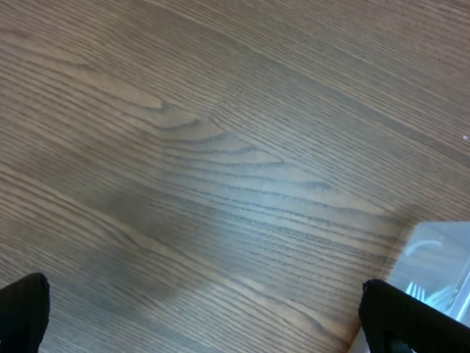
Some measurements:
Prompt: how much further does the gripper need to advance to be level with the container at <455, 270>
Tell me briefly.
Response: 11.4 centimetres along the approach axis.

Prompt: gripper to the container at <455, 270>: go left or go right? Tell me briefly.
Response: My answer: right.

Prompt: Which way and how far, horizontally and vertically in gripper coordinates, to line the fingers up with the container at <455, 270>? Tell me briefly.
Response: Go 18.9 centimetres to the right and 9.6 centimetres down.

